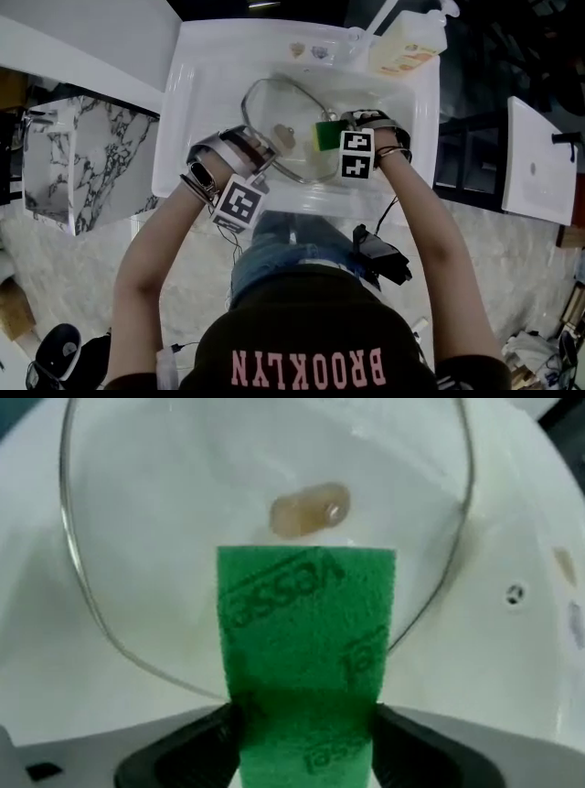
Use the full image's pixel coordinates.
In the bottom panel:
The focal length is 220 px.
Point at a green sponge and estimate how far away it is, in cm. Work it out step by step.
Position in the image: (304, 656)
Opposite edges: (226, 678), (382, 678)
Apparent span = 382 − 226 = 156 px
True span ≈ 6.7 cm
Distance from the camera = focal length × true span / apparent span = 220 × 6.7 / 156 = 9.4 cm
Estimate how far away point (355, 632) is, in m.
0.09
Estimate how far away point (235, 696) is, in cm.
9.0
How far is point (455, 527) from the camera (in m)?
0.20
